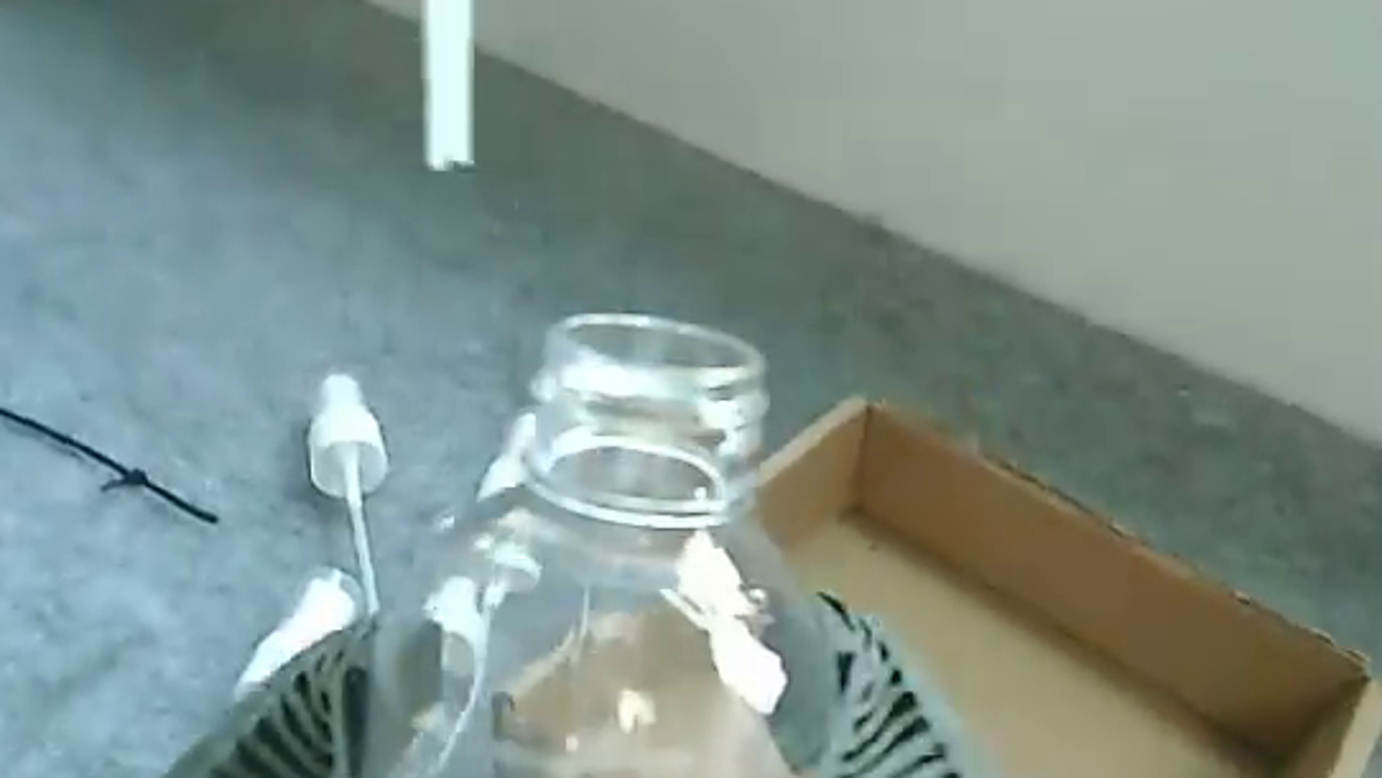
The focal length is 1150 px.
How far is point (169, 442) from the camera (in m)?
0.364
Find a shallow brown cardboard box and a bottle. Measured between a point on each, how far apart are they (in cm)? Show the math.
Shallow brown cardboard box: at (1171, 743), depth ≈ 30.7 cm
Bottle: at (605, 687), depth ≈ 9.8 cm
Difference across the image ≈ 16.1 cm
Depth difference = 30.7 - 9.8 = 20.9 cm
Total distance = sqrt(difference across the image^2 + depth difference^2) = sqrt(16.1^2 + 20.9^2) = 26.4 cm
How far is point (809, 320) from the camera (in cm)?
44.9
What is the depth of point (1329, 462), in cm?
40.9
